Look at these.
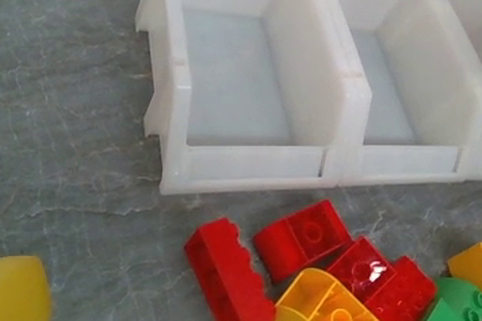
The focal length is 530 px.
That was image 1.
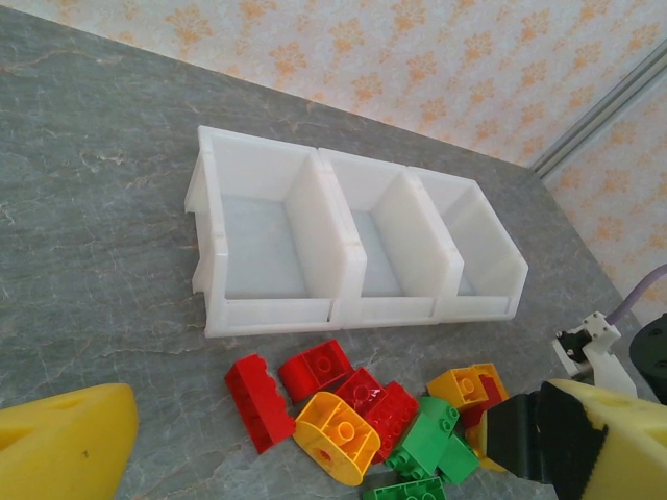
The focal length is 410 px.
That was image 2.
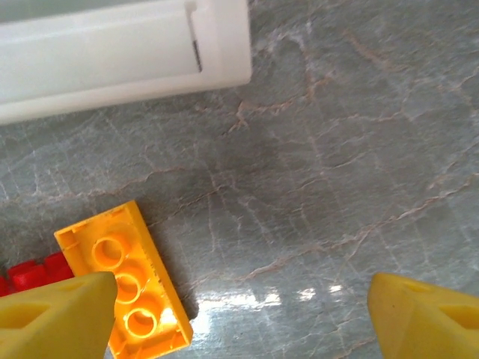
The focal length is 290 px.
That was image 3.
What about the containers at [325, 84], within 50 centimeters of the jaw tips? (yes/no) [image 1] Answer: Yes.
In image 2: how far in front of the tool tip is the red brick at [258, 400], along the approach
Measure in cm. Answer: I'd say 14.5 centimeters.
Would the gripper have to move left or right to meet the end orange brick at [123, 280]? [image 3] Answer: left
